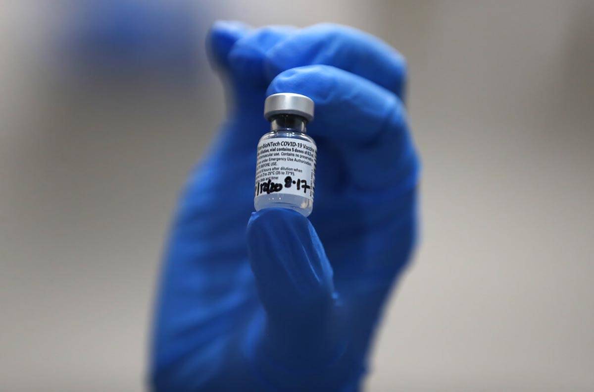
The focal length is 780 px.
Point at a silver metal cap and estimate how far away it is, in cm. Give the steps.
Pixel: (288, 105)
Opposite edges: (264, 104), (313, 106)
Span in the image = √((313 − 264)² + (106 − 104)²) = 49 px
True span ≈ 1.4 cm
Depth = focal length × true span ÷ span in the image = 780 × 1.4 ÷ 49 = 22.3 cm
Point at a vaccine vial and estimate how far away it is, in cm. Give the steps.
Pixel: (287, 156)
Opposite edges: (283, 207), (289, 92)
Span in the image = √((289 − 283)² + (207 − 92)²) = 115 px
True span ≈ 3.0 cm
Depth = focal length × true span ÷ span in the image = 780 × 3.0 ÷ 115 = 20.3 cm
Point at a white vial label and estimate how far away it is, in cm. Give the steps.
Pixel: (285, 167)
Opposite edges: (256, 171), (315, 163)
Span in the image = √((315 − 256)² + (171 − 163)²) = 60 px
True span ≈ 1.6 cm
Depth = focal length × true span ÷ span in the image = 780 × 1.6 ÷ 60 = 20.8 cm
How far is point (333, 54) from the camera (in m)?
0.266
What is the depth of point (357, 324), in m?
0.292
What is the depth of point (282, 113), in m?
0.213
